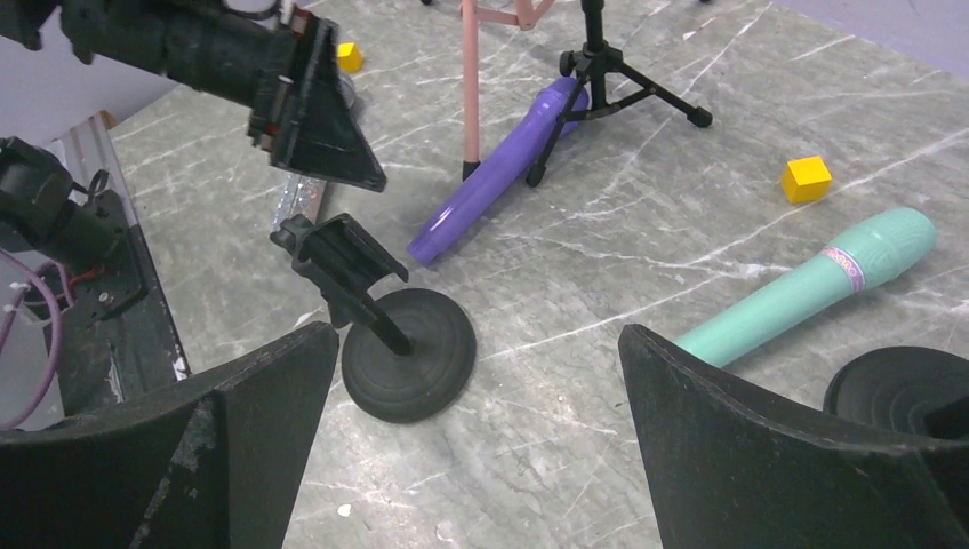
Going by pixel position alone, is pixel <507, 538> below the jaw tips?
Yes.
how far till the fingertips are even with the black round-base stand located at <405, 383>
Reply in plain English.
The axial distance from the jaws to the black round-base stand located at <405, 383> is 10.3 centimetres.
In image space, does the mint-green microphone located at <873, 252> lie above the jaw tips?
Yes.
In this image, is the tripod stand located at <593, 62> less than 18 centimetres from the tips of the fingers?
No.
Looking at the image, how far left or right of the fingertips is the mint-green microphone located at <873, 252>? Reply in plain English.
The left/right gap between the gripper fingers and the mint-green microphone located at <873, 252> measures 26.5 centimetres to the right.
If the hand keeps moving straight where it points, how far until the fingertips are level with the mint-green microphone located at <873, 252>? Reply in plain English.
The fingertips would draw even with the mint-green microphone located at <873, 252> after a forward move of 14.6 centimetres.
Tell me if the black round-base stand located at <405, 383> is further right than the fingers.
No.
